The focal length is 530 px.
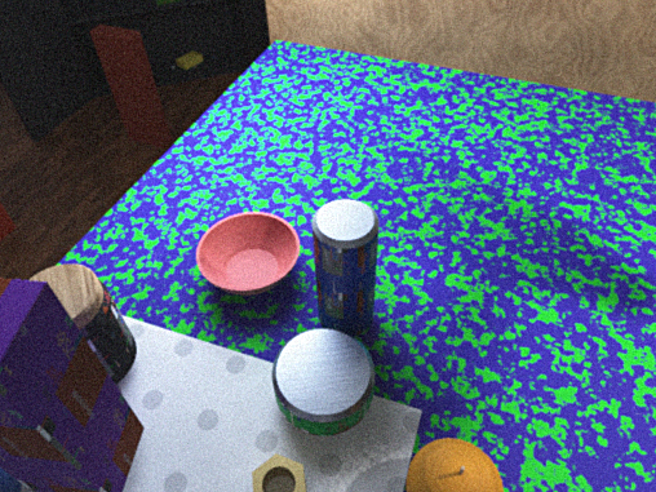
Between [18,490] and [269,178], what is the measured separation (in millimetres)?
405

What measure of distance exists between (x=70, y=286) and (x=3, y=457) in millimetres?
130

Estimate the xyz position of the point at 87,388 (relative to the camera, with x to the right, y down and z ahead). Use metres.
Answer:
(-0.160, 0.094, 0.347)

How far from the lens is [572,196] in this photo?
2.031ft

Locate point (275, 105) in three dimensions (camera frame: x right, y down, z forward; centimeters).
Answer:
(-7.7, -20.6, 76.3)

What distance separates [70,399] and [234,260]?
0.257m

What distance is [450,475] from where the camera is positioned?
0.361 meters

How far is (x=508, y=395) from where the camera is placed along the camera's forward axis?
462 millimetres

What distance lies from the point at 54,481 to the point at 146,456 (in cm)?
7.5

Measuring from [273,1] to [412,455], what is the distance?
0.717 meters

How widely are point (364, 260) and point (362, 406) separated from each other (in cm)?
11.5

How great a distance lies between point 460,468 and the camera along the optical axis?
364 mm

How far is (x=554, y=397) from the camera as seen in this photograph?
46.0cm

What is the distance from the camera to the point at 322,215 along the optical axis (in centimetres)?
42.2

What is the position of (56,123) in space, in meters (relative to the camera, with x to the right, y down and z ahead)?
(-1.043, -0.471, 1.967)

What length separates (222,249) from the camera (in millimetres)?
562

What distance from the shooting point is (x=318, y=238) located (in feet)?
1.350

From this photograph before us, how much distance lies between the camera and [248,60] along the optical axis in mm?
2233
